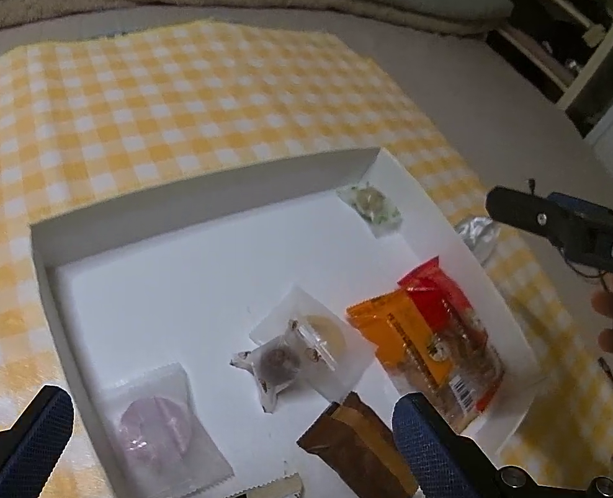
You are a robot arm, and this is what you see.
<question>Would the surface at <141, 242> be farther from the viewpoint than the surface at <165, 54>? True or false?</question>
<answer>false</answer>
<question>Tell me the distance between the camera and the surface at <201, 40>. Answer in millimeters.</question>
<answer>391mm</answer>
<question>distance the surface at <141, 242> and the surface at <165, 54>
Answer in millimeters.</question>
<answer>239mm</answer>
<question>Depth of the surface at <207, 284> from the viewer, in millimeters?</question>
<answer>231mm</answer>
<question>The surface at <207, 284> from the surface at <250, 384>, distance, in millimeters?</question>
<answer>65mm</answer>
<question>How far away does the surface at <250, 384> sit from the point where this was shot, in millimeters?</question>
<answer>204mm</answer>
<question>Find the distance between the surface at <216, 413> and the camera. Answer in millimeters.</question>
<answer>188mm</answer>
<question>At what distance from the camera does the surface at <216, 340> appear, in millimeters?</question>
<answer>211mm</answer>
